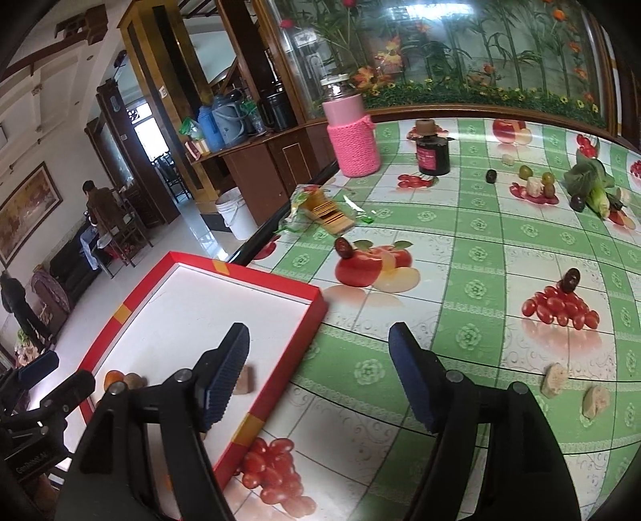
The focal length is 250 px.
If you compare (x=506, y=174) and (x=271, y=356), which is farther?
(x=506, y=174)

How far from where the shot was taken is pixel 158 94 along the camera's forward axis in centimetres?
136.3

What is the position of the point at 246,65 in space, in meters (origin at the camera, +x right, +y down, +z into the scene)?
(-0.419, -1.176, 1.063)

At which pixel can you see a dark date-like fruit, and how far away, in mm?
(343,247), 260 mm

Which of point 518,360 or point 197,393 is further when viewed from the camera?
point 518,360

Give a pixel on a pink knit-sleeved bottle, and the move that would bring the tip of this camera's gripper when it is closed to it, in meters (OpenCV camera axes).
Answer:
(353, 134), offset (0.056, -0.246, 0.230)

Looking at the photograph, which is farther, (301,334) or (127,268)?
(127,268)

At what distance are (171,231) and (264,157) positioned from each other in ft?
7.219

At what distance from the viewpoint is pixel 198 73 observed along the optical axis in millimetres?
1432

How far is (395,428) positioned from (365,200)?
0.300 m

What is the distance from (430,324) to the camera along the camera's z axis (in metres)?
0.178

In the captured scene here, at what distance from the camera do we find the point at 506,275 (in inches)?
7.10

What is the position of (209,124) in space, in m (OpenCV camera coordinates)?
(-0.716, -0.927, 1.333)

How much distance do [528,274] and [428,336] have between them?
0.123m

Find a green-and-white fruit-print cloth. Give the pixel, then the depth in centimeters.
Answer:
(481,249), 21.5 centimeters

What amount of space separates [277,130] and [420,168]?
3.862 ft

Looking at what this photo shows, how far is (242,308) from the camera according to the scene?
0.241m

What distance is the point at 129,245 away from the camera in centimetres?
256.2

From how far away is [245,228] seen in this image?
1.892m

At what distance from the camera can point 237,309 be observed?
0.792 feet
